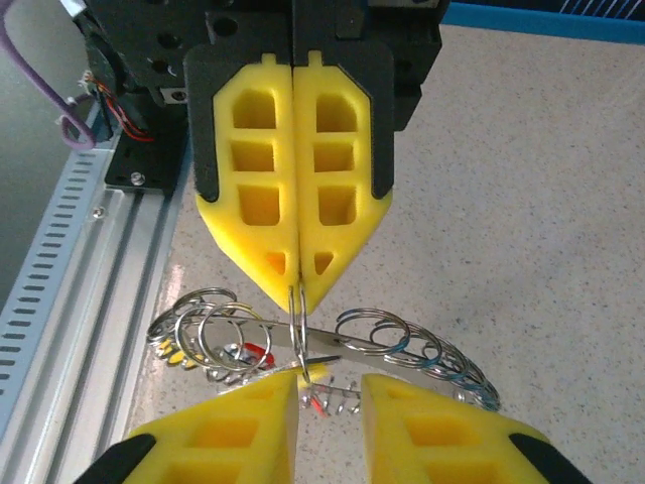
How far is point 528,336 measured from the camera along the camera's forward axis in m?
0.370

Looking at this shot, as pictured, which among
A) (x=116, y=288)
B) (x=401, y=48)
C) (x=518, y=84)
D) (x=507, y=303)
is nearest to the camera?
(x=401, y=48)

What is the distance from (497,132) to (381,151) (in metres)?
0.453

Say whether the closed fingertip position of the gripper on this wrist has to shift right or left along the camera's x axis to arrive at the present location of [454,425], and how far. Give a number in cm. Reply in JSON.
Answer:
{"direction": "right", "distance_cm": 2.2}

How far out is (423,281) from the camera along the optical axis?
0.387 m

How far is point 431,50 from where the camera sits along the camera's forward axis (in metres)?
0.128

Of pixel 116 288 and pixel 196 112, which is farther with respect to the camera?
pixel 116 288

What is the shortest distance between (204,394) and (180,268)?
118mm

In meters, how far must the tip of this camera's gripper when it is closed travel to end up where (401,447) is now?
0.035

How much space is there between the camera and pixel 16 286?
1.153ft

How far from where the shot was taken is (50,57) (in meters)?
0.490

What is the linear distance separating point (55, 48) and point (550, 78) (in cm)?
66.3

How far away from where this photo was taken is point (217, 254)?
1.254 feet

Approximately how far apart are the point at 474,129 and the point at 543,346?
0.269m

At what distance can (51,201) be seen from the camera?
1.294ft

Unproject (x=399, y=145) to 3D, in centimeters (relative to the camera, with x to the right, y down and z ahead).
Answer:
(8.9, -11.9, 46.6)

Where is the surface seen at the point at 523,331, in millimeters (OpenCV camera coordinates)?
(189, 81, 371)

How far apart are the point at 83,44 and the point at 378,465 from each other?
62.0 cm

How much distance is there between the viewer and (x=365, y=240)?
104 millimetres

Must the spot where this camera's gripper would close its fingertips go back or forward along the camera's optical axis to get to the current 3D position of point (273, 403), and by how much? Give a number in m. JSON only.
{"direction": "back", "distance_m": 0.019}

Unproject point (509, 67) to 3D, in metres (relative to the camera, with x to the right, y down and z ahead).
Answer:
(0.262, -0.252, 0.552)

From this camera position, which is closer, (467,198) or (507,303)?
(507,303)

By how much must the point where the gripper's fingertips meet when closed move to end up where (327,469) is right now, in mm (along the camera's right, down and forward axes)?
(1, 139, 212)

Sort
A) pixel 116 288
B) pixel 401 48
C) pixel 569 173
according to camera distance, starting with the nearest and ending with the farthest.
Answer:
pixel 401 48
pixel 116 288
pixel 569 173

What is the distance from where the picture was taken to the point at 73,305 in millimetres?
348

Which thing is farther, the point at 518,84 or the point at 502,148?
the point at 518,84

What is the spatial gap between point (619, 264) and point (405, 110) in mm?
394
